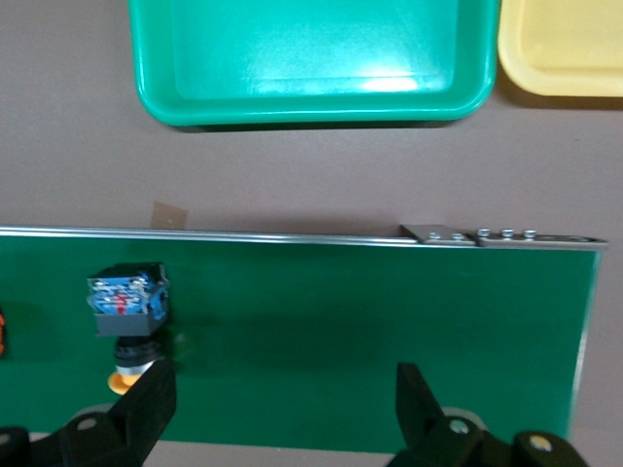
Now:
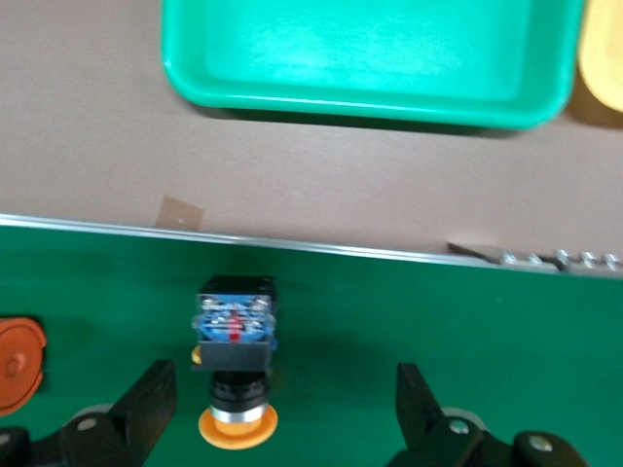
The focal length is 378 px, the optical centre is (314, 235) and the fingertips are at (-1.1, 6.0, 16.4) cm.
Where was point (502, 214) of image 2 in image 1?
[448, 194]
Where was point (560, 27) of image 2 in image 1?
[481, 22]
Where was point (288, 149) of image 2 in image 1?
[253, 154]
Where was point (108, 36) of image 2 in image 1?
[95, 72]
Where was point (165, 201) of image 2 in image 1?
[156, 206]
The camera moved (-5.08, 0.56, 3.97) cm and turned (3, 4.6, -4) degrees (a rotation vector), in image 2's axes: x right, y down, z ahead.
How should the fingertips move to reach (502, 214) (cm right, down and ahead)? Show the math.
Match in image 1: (448, 194)
Lens distortion: small
Without the rotation = (448, 194) rotated by (-3, -4.6, 4) degrees = (416, 223)
Parallax in x = 416 - 502 = -86 px
Pixels from centre = 416 - 314 = 102 px
Depth = (focal length × move right - pixels from centre × move ahead) / parallax = (378 × (-5.08) - 102 × 3.97) / (-86) = (-1920.24 - 404.94) / (-86) = -2325.18 / (-86) = 27.0 cm
Right of the camera ≈ 13.6 cm
Down from the camera ≈ -1.5 cm
Offset = (right, down, depth) - fingertips = (13.6, -1.5, 27.0) - (-1.1, 6.0, 16.4) = (14.7, -7.5, 10.6) cm
Would closing now pinch that exact spot? no
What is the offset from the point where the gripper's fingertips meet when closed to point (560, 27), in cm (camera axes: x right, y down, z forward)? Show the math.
Match in image 1: (481, 22)
Lens distortion: small
Without the rotation = (481, 22) rotated by (-3, -4.6, 4) degrees = (455, 64)
Parallax in x = 455 - 560 = -105 px
Pixels from centre = 455 - 314 = 141 px
Depth = (focal length × move right - pixels from centre × move ahead) / parallax = (378 × (-5.08) - 141 × 3.97) / (-105) = (-1920.24 - 559.77) / (-105) = -2480.01 / (-105) = 23.6 cm
Right of the camera ≈ 15.6 cm
Down from the camera ≈ -13.1 cm
Offset = (right, down, depth) - fingertips = (15.6, -13.1, 23.6) - (-1.1, 6.0, 16.4) = (16.7, -19.1, 7.2) cm
Would closing now pinch that exact spot? no
